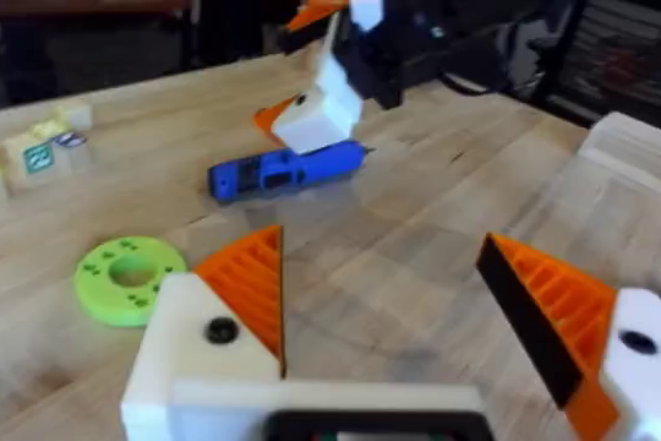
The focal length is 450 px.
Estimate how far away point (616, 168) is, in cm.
71.0
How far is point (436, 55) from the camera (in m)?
0.32
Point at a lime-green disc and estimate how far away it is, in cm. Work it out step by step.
Location: (121, 273)
Edges: (94, 316), (153, 238)
Span in pixels = √((153 - 94)² + (316 - 238)²) = 98 px
Physical span ≈ 8.7 cm
Depth = focal length × physical span / span in pixels = 450 × 8.7 / 98 = 39.9 cm
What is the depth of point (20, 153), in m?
0.47
